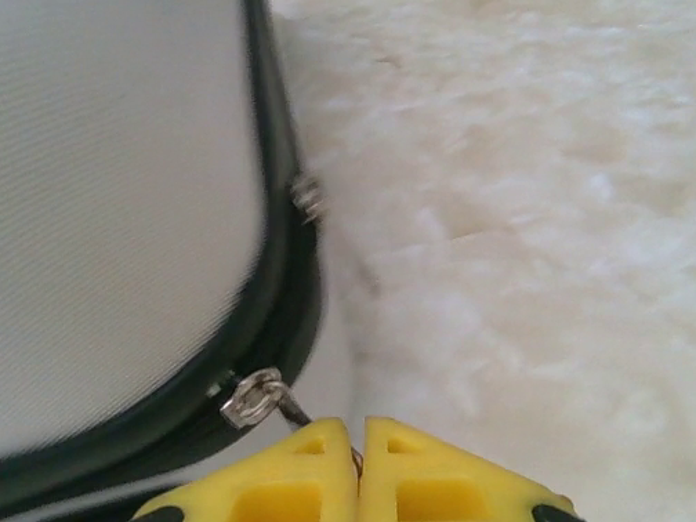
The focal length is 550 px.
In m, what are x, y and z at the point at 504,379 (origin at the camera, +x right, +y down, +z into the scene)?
(0.062, 0.047, 0.216)

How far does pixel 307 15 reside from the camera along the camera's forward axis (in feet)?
1.50

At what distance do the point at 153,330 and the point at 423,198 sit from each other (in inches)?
8.32

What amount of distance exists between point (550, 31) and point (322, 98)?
0.526 ft

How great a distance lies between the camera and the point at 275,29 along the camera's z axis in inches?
17.98

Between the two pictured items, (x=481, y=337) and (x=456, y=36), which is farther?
(x=456, y=36)

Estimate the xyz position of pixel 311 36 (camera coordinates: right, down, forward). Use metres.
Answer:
(-0.030, -0.182, 0.433)

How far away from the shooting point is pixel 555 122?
301 mm

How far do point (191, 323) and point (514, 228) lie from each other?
19.6 centimetres

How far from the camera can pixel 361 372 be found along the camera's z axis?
235mm

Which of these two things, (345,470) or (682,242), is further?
(682,242)

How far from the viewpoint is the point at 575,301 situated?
0.23 metres

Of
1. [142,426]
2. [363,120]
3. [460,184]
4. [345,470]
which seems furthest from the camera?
[363,120]

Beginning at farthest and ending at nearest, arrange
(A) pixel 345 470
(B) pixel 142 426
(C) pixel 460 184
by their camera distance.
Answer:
(C) pixel 460 184
(B) pixel 142 426
(A) pixel 345 470

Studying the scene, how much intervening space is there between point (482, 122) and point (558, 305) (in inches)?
5.24

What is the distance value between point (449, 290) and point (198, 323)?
164 millimetres

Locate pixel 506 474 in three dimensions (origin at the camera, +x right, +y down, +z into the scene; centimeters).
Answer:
(2.1, 2.8, 7.2)

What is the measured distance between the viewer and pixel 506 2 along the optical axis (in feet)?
1.29

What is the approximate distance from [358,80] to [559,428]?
0.878ft

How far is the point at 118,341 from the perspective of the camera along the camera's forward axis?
94 mm

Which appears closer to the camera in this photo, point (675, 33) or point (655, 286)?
point (655, 286)

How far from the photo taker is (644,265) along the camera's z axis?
0.760 ft

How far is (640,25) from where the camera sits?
0.34 metres
